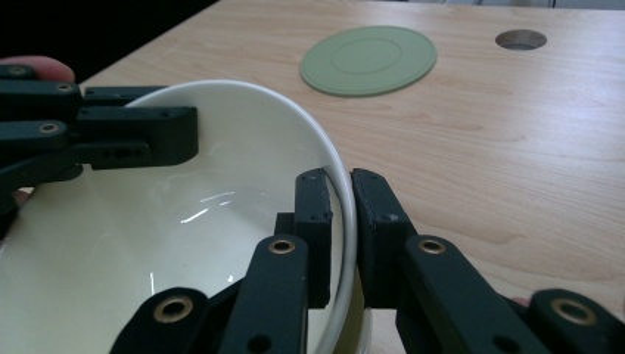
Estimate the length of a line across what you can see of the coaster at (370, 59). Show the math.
True span ≈ 15.7 cm
Edges: (301, 61), (434, 61)
Span in pixels = 434 - 301 = 133 px
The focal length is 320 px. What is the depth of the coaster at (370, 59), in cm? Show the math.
Depth = focal length · true span / span in pixels = 320 · 15.7 / 133 = 37.8 cm
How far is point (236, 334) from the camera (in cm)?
4.6
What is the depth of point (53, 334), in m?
0.113
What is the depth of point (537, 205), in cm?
21.6
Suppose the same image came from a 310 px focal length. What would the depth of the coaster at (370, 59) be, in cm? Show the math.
Depth = focal length · true span / span in pixels = 310 · 15.7 / 133 = 36.6 cm
